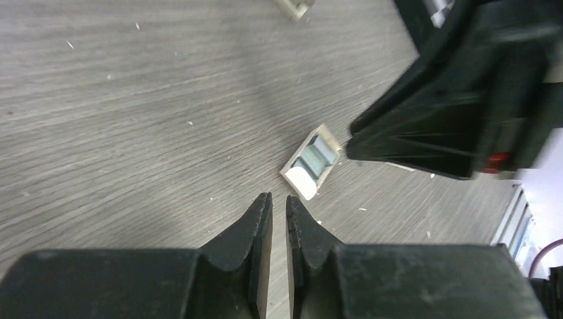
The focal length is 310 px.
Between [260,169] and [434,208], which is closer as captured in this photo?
[260,169]

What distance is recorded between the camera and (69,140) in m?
0.16

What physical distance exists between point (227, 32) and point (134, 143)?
0.390 ft

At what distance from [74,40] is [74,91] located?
32mm

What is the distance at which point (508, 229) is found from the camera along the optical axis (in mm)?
528

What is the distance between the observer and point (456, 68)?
0.14 metres

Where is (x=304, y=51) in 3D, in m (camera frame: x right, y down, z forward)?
(0.023, -0.104, 0.297)

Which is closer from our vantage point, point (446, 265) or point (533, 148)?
point (446, 265)

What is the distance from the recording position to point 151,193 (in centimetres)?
18.2

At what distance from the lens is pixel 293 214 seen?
111mm

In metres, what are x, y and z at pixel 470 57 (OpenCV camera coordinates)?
(0.080, -0.043, 0.128)

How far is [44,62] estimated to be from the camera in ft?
0.54

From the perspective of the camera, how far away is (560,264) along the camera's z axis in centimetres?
61.8

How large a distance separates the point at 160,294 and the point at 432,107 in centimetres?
15.6

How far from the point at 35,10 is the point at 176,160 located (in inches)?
4.30

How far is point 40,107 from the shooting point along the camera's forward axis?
0.16 meters

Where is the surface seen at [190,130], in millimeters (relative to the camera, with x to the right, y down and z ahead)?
(-61, -19, 206)

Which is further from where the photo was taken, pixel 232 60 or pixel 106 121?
pixel 232 60

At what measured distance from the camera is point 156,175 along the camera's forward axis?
18.6 cm

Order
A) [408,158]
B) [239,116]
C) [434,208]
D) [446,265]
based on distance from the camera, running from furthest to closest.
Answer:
[434,208] → [239,116] → [408,158] → [446,265]

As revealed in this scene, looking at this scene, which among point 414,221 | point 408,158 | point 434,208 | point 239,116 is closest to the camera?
point 408,158

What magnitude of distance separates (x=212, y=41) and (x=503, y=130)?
0.20m

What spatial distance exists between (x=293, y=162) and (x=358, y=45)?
200 millimetres
